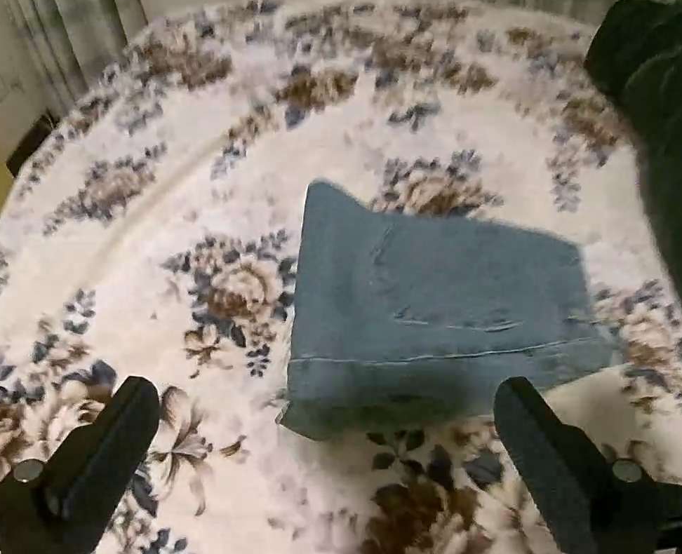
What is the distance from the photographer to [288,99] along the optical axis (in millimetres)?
770

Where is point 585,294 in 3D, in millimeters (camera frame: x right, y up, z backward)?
(258, -21, -400)

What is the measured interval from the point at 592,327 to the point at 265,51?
2.895ft

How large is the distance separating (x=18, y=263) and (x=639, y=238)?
102.8 centimetres

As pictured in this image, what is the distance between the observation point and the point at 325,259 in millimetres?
424

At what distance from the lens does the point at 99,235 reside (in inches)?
23.40

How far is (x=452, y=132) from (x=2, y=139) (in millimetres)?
1813

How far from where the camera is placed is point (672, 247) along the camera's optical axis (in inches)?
20.05

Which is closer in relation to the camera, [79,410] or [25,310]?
[79,410]

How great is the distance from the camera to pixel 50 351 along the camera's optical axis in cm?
48.2

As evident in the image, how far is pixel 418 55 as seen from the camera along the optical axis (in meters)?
0.84

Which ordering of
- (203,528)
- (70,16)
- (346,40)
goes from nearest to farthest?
1. (203,528)
2. (346,40)
3. (70,16)

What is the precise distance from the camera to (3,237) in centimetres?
63.4

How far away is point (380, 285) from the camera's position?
411mm

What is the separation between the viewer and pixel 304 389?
35.9 cm

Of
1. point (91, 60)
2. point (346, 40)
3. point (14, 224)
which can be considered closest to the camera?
point (14, 224)

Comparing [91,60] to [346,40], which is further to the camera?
[91,60]

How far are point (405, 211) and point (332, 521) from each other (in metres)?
0.42

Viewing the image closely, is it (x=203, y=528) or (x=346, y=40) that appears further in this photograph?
(x=346, y=40)

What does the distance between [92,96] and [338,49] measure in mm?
628

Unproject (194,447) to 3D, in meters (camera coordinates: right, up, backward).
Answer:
(-0.158, -0.188, -0.424)

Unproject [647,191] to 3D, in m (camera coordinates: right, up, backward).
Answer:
(0.536, 0.139, -0.597)

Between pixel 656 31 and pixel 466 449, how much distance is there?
31.13 inches
